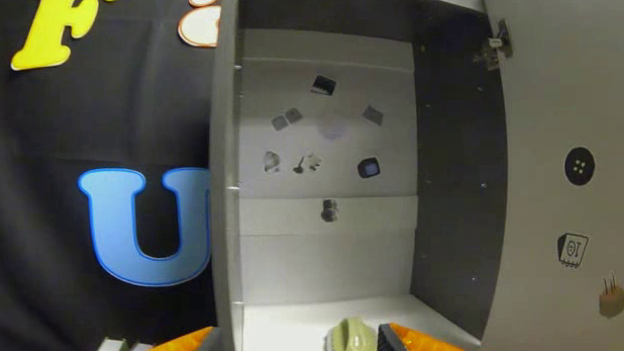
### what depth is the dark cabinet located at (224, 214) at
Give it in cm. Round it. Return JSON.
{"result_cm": 28}

